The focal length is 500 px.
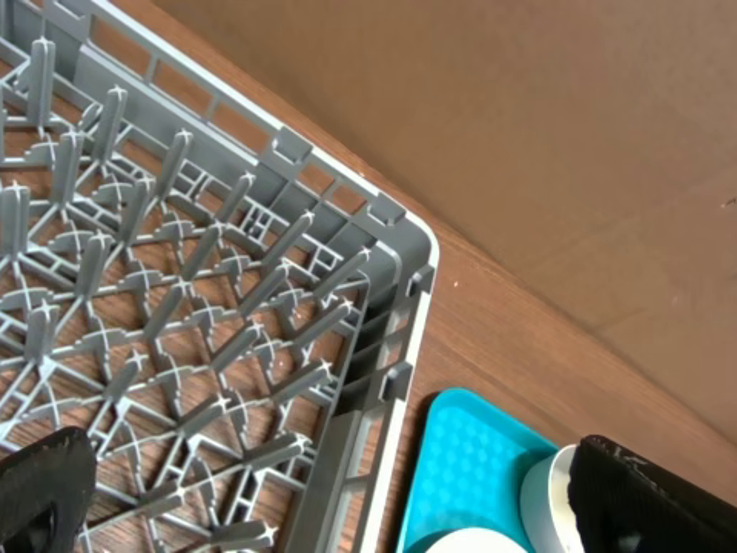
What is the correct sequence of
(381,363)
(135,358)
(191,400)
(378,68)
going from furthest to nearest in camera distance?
1. (378,68)
2. (381,363)
3. (191,400)
4. (135,358)

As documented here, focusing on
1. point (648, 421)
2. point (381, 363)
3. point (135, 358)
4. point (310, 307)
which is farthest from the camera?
point (648, 421)

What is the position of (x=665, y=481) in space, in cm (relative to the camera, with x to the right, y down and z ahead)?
(4.4, 3.0, 7.6)

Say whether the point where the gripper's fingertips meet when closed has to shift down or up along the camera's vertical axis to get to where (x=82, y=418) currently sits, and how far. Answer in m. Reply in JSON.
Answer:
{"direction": "down", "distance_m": 0.057}

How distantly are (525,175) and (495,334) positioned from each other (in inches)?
7.12

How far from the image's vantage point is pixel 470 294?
0.595m

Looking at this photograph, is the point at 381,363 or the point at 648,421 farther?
the point at 648,421

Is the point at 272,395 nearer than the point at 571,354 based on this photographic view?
Yes

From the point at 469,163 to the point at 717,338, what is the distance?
38.8cm

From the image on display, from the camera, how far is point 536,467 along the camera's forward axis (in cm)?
49.2

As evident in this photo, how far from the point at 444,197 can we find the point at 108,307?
396 mm

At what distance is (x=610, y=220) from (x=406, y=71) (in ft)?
0.894

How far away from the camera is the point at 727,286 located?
0.582 meters

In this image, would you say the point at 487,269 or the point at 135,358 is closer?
the point at 135,358

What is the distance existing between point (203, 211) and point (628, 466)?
39.2 cm

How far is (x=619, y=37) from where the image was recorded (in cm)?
43.0

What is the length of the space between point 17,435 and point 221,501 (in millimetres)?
133

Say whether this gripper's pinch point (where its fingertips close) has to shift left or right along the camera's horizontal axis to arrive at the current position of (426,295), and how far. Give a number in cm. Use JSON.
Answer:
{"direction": "right", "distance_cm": 5.2}

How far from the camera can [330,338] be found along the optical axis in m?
0.448

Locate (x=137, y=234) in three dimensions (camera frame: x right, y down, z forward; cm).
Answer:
(-17.4, -3.2, 36.3)

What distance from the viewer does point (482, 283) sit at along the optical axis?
24.32 inches

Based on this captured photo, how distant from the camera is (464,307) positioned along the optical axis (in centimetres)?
57.8

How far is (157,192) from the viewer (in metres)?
0.396

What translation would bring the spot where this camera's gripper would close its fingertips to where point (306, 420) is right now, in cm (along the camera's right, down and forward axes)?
(-4.3, 8.2, 30.5)

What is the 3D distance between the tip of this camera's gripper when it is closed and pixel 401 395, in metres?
0.258

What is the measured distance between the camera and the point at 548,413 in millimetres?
579

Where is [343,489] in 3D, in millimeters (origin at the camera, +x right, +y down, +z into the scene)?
(-17, 141, 330)
